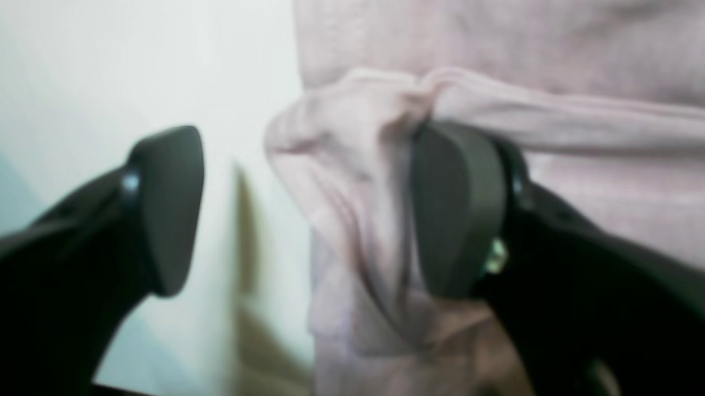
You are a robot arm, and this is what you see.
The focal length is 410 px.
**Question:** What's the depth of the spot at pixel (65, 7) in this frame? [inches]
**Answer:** approx. 4.7 in

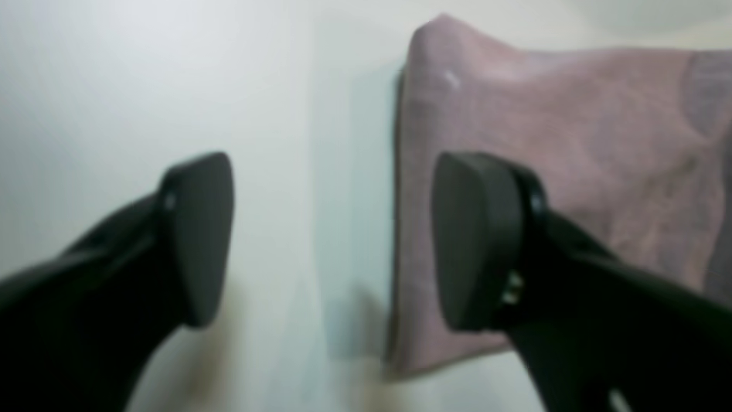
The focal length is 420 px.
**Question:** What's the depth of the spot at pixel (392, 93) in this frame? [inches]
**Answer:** approx. 7.6 in

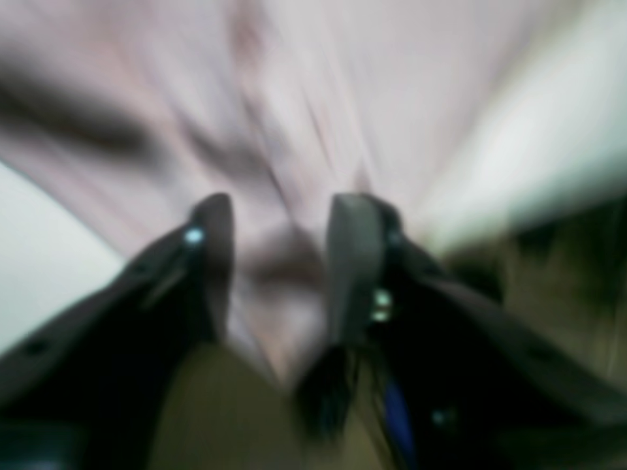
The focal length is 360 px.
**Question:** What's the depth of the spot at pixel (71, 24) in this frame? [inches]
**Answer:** approx. 5.7 in

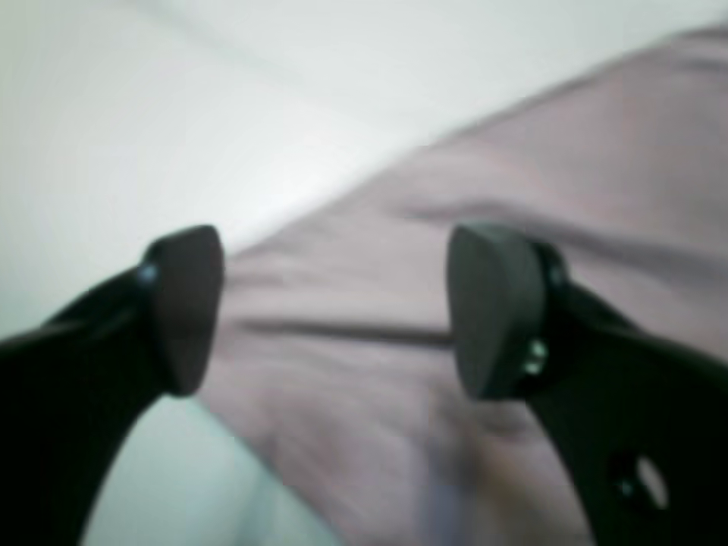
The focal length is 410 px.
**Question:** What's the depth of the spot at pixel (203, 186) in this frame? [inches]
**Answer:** approx. 10.0 in

